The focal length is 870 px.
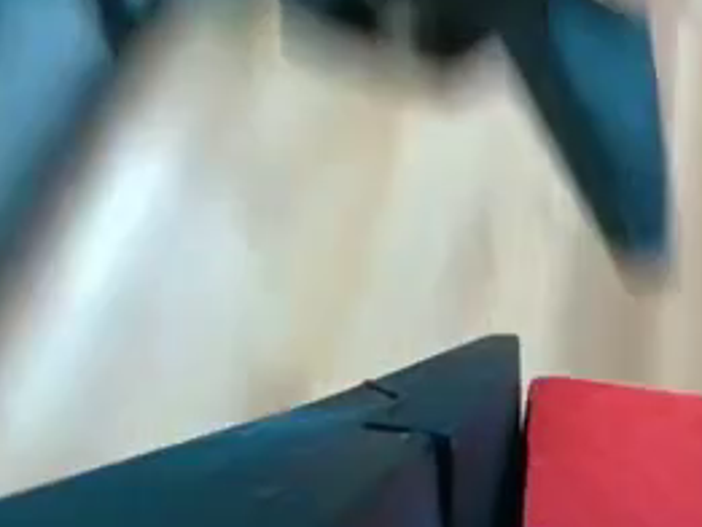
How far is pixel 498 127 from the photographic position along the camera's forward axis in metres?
0.388

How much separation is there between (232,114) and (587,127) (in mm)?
384

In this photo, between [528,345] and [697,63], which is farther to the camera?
[697,63]

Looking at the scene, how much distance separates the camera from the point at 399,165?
0.411 meters

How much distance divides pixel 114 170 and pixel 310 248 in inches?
7.50

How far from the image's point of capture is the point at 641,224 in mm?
152

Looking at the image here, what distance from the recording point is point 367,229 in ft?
1.296

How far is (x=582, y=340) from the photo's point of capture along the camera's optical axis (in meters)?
0.297

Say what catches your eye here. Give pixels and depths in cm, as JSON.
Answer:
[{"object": "red block", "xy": [555, 514], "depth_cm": 7.7}]

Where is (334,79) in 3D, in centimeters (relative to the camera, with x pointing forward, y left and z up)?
(48.8, 0.7, 10.1)

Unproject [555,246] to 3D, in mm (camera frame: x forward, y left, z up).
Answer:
(328, -78, 7)

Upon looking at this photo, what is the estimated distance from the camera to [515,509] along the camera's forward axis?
3.48 inches

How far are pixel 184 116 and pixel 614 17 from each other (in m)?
0.397

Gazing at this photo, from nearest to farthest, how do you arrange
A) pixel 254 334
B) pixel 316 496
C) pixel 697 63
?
pixel 316 496 → pixel 697 63 → pixel 254 334

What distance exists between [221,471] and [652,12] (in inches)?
14.72

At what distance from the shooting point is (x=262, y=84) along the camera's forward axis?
0.525 meters

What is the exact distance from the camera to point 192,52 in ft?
1.959
